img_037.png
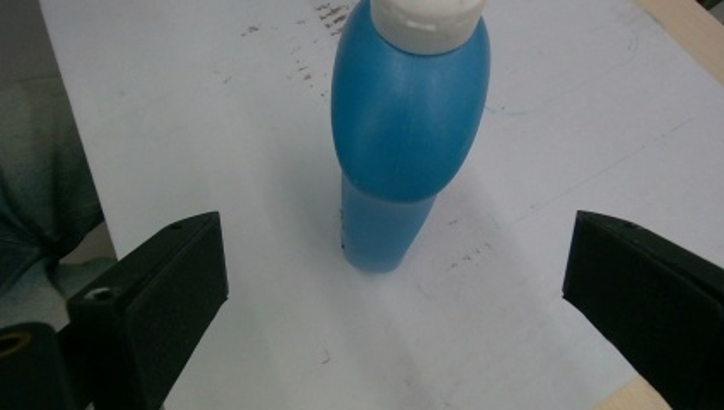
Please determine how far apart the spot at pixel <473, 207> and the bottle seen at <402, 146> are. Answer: 17.8 centimeters.
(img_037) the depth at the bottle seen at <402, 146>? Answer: 11.5 centimeters.
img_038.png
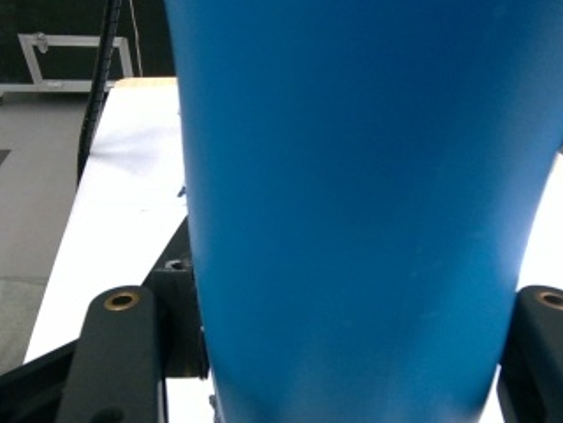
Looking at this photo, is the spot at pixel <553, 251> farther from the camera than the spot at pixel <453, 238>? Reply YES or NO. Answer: YES.
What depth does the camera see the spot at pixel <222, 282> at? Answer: 6.1 centimeters.
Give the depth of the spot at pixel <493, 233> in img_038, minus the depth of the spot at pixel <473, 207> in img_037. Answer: -22.6 centimeters.
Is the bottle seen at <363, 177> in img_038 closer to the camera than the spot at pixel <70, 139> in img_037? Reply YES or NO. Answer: YES.
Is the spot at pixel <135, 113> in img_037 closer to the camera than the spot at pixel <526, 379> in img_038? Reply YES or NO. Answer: NO.
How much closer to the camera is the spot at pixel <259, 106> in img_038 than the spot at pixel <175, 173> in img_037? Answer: 23.8 centimeters.
